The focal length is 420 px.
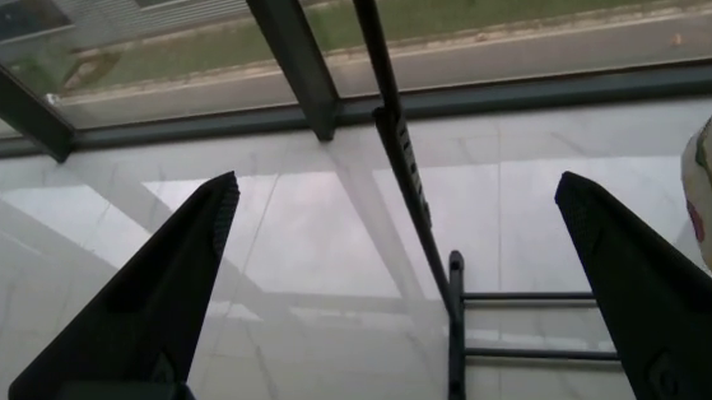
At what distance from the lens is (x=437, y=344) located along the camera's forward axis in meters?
0.906

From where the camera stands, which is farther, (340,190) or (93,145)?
(93,145)

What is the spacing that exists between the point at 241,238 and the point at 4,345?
0.716 m

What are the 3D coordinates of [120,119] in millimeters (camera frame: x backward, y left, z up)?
(-1507, 851, 293)

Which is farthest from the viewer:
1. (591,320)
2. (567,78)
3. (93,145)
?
(93,145)

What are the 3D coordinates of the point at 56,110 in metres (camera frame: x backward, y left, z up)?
(-1.473, 1.057, 0.318)

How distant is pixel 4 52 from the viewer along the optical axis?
51.84 inches

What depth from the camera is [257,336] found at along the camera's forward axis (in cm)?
98.8

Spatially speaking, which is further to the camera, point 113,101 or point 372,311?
point 113,101

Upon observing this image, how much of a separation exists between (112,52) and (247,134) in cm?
47.6

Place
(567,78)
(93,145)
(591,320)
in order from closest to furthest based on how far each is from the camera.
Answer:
(591,320) < (567,78) < (93,145)

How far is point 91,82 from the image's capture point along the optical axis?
140.0cm

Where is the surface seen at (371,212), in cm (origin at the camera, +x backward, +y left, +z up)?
(-110.1, -4.2, -3.2)

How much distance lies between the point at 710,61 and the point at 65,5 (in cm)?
173.5

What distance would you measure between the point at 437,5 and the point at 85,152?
4.335 feet

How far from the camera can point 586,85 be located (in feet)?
3.606

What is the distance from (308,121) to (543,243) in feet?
2.330

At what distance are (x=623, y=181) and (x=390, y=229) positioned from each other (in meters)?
0.569

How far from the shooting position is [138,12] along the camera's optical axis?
1163 millimetres

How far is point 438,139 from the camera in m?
1.181

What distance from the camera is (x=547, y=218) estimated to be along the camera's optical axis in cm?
99.1

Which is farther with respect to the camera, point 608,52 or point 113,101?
point 113,101

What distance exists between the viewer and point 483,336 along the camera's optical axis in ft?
2.955
